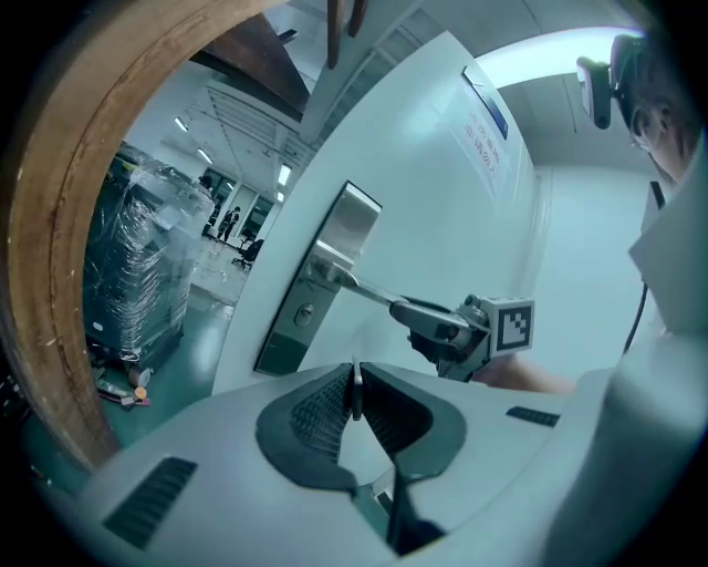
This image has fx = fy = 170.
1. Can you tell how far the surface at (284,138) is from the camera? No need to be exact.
1941 mm
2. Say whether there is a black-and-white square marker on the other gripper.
Yes, there is.
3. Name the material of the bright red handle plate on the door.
The door's handle plate is not red; it is silver and looks like shiny metal.
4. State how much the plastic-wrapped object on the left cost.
The photo can't show what the plastic-wrapped object cost, so I can't tell.
